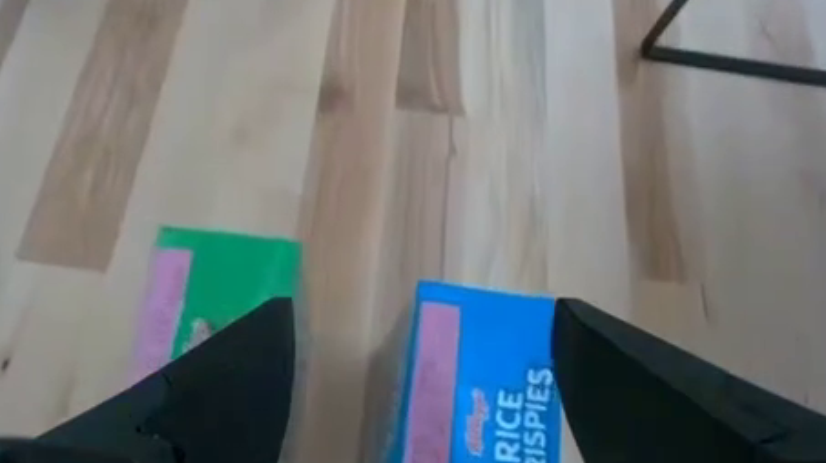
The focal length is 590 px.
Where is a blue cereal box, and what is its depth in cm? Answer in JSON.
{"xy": [460, 460], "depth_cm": 15.1}
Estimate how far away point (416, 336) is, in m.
0.16
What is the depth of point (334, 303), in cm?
29.0
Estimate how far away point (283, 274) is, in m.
0.17
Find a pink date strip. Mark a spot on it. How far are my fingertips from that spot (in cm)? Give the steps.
Where the fingertips would meet: pixel (426, 325), depth ≈ 10.9 cm
Pink date strip: pixel (440, 318), depth ≈ 16.5 cm
Ahead = object depth − fingertip depth = 16.5 − 10.9 = 5.6 cm
Right of the fingertips ≈ 0.9 cm
Down from the fingertips ≈ 0.8 cm
Total distance = √(ahead² + right² + down²) = √(5.6² + 0.9² + 0.8²) = 5.7 cm
